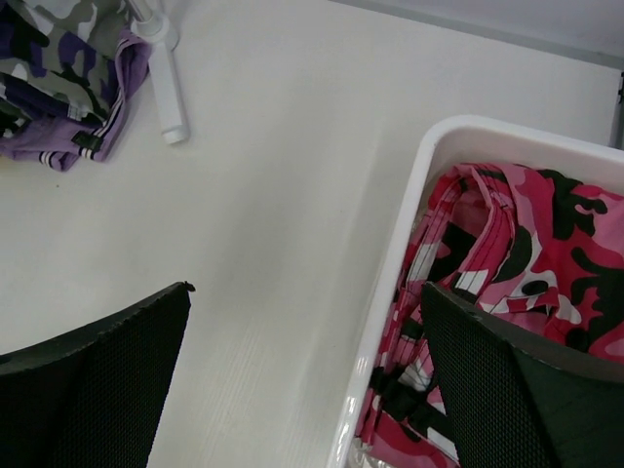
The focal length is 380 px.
I want to know how far the surface at [544, 147] is from the camera. Measure in mm. -> 302 millimeters
the depth at the surface at [270, 146]? Measure in mm. -> 498 millimeters
Could you estimate how far the surface at [257, 286] is from the camera? Measure in mm. -> 449 millimeters
distance from the surface at [14, 195] to the surface at [147, 347]? Measure in mm. -> 524 millimeters
Compute the depth of the surface at [576, 204] in camera coordinates. Measure in mm. -> 311 millimeters
Estimate depth: the surface at [147, 347]. Measure in mm. -> 111 millimeters
Under 400 millimeters from the camera, the surface at [309, 148]? -> nope
If I drew a straight line from the surface at [257, 286] to the surface at [309, 148], how long would it be? Measure in mm. -> 188 millimeters
